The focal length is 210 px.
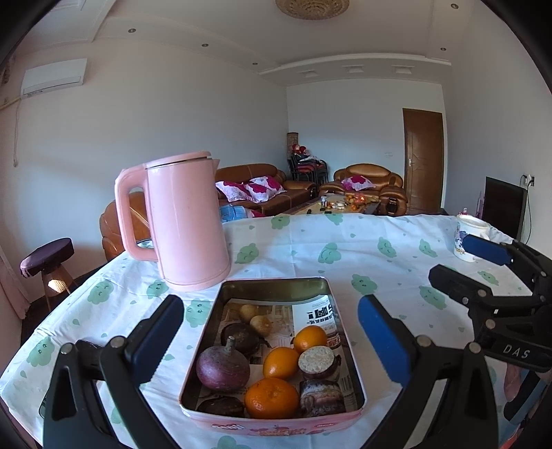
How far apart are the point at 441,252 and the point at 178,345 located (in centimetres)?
58.7

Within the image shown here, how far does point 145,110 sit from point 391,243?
274.4cm

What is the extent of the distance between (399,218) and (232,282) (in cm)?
45.6

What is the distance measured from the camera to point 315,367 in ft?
0.531

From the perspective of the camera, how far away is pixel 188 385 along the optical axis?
0.458 feet

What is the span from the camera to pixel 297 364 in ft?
0.581

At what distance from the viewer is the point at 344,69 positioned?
2.956m

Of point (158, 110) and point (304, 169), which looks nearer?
point (158, 110)

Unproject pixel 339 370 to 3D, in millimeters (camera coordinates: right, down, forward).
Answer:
(73, 141, 180)

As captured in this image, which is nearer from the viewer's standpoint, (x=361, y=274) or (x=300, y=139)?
(x=361, y=274)

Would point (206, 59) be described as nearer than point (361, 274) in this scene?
No

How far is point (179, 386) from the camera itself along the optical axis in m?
0.170

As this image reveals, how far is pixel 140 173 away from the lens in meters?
0.280

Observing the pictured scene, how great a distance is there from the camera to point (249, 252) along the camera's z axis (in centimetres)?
45.8

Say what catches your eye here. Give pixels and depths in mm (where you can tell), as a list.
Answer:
- tablecloth (380,273): 358 mm
- pink kettle (188,220): 323 mm
- stalk (230,343): 171 mm
- pink tin (340,312)

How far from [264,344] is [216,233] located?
0.209m

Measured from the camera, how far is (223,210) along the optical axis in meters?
1.667

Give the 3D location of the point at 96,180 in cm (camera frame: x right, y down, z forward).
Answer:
(-182.7, -58.6, 159.6)
